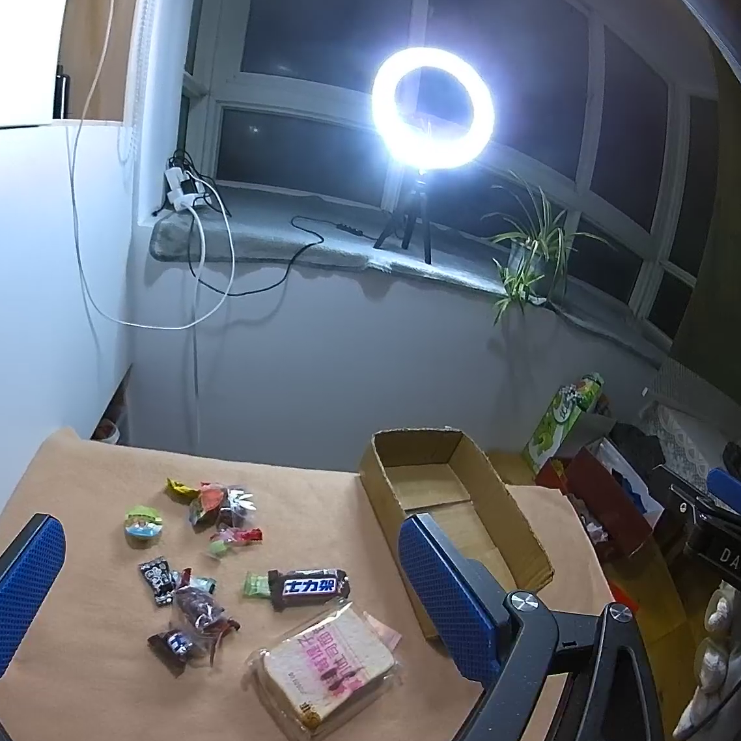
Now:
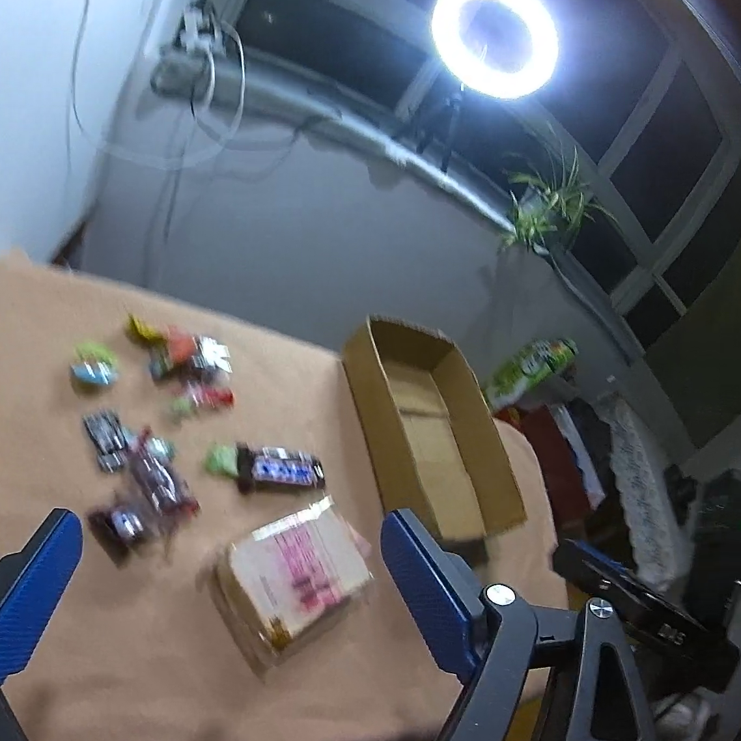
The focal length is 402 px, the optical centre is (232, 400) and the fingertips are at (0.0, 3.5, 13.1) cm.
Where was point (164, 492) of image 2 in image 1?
[204, 616]
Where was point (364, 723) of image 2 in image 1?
out of view
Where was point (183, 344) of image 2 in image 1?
[214, 496]
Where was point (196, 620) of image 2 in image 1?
[245, 714]
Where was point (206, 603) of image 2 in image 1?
[253, 700]
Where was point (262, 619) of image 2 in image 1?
[294, 706]
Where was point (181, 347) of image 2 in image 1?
[212, 498]
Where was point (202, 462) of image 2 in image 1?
[241, 591]
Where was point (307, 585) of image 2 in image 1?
[332, 675]
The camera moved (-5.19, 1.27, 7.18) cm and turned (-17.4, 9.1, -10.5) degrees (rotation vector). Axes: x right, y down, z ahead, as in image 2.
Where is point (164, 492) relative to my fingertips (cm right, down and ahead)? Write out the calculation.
Same point in image 1: (204, 616)
Lens distortion: too large to triangulate
Depth ≈ 25.1 cm
Right of the camera ≈ -4.4 cm
Down from the camera ≈ 5.9 cm
Offset = (right, down, depth) - fingertips = (-4.4, 5.9, 25.1) - (0.0, 3.5, 13.1) = (-4.4, 2.4, 12.0) cm
Between the fingers? no
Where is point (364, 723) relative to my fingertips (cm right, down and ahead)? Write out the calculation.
Same point in image 1: out of view, so can't triangulate
Depth ≈ 23.2 cm
Right of the camera ≈ 10.6 cm
Down from the camera ≈ 26.0 cm
Offset = (right, down, depth) - fingertips = (10.6, 26.0, 23.2) - (0.0, 3.5, 13.1) = (10.6, 22.5, 10.1) cm
Between the fingers? no
